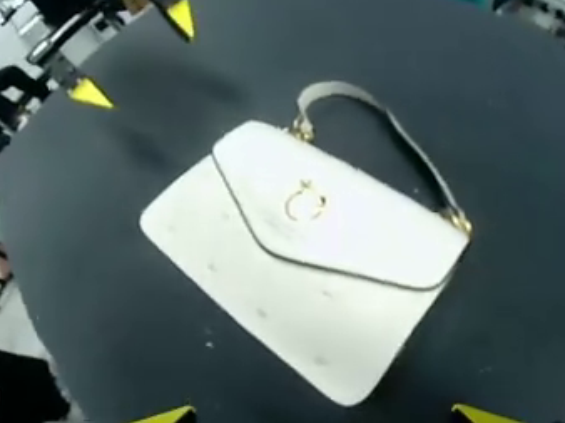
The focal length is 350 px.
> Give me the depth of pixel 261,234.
8.6 inches.
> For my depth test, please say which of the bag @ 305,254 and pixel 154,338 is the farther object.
Pixel 154,338.
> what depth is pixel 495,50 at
13.3 inches.
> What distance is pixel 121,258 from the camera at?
12.3 inches.
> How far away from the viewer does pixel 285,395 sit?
8.6 inches.
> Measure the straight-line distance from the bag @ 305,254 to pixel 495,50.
13.8 inches.
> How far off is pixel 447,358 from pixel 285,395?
4.5 inches.
